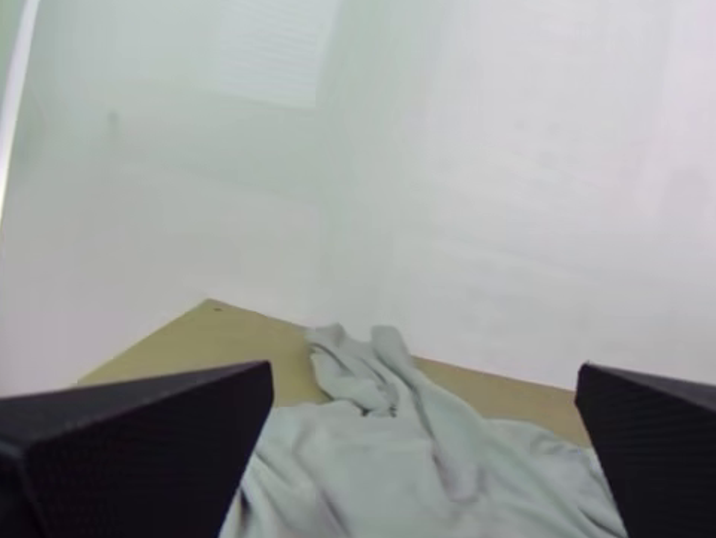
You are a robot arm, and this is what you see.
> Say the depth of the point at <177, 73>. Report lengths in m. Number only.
0.569
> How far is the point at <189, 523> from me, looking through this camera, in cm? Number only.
7.4
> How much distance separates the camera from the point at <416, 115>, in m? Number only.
0.540
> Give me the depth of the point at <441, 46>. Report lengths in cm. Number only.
52.2
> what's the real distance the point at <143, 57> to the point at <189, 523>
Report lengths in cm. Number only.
63.4
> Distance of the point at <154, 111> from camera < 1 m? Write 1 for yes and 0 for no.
1
